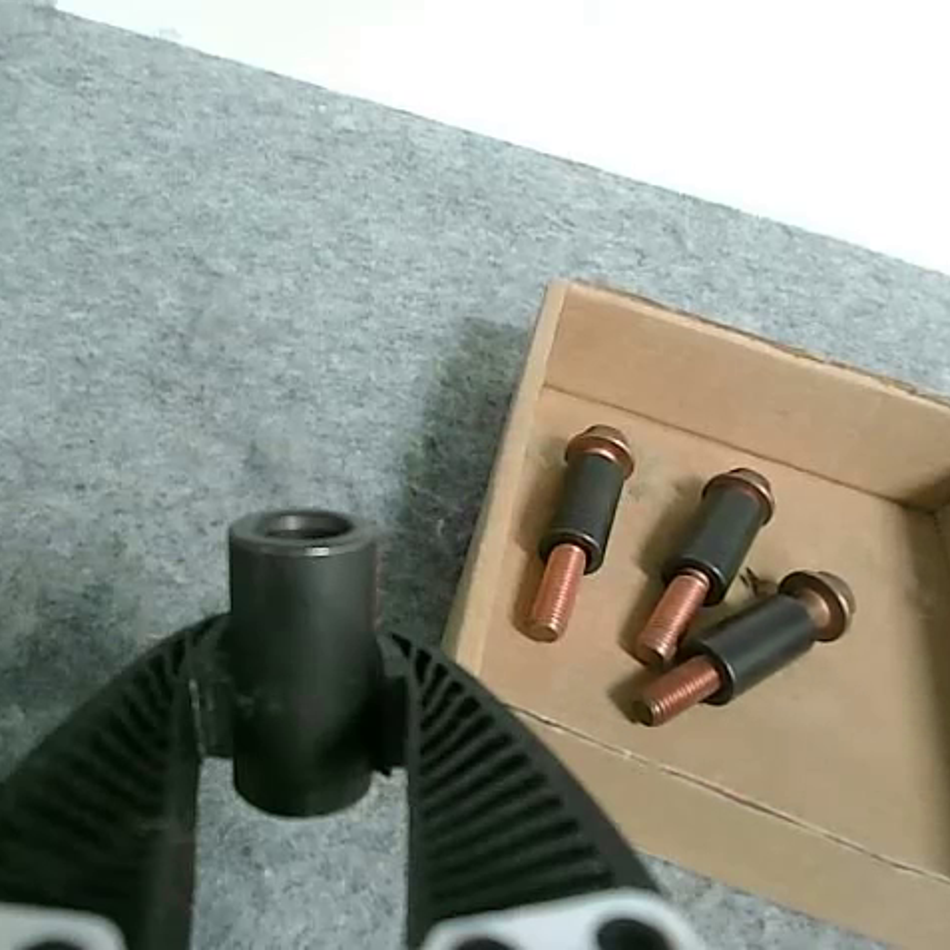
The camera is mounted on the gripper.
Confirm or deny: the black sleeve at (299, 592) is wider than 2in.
No.
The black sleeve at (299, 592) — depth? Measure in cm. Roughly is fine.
Its depth is about 11cm.
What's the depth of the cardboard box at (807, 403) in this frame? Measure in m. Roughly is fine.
I'd say 0.28m.
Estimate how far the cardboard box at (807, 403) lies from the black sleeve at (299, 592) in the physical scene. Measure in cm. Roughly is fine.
Just about 23cm.
